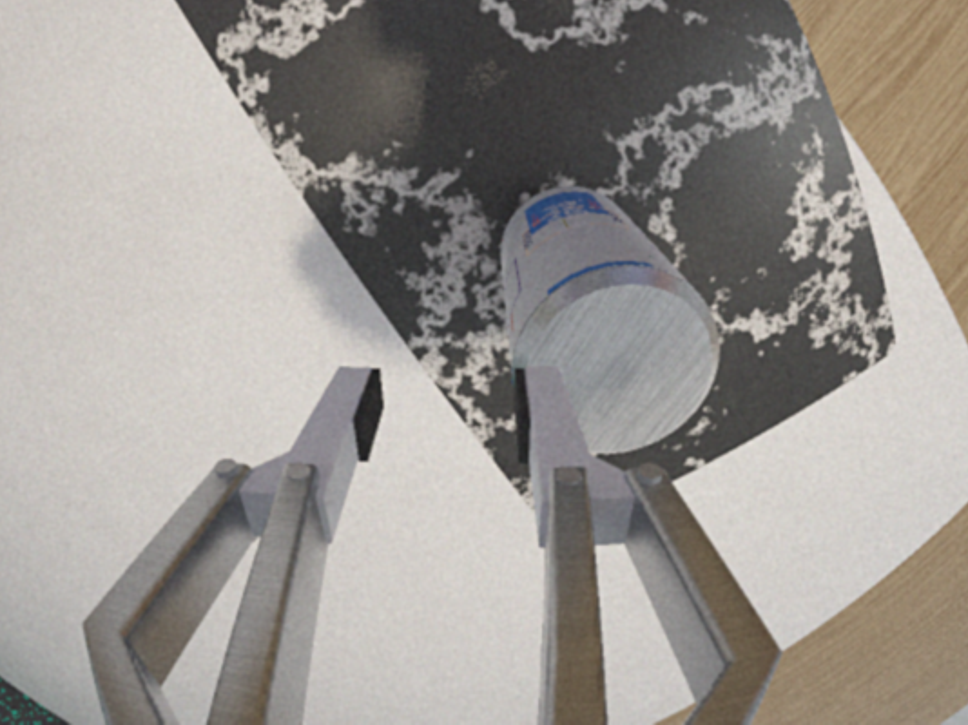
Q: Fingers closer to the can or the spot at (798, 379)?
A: The can
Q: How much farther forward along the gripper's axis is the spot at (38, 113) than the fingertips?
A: 0.139 meters
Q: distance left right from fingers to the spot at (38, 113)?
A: Left 0.247 meters
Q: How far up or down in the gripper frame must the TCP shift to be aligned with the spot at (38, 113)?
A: Up 0.083 meters
